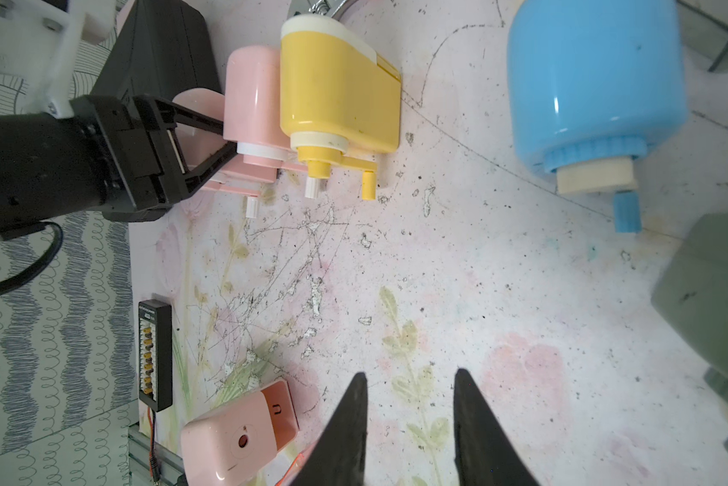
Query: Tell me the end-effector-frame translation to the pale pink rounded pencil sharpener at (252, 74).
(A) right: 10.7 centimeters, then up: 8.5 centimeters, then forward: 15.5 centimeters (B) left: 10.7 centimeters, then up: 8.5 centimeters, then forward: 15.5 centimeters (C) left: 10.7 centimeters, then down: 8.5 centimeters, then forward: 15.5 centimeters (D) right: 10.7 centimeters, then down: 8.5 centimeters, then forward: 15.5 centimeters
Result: B
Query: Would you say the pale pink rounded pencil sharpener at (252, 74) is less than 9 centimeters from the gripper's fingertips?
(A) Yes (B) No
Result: B
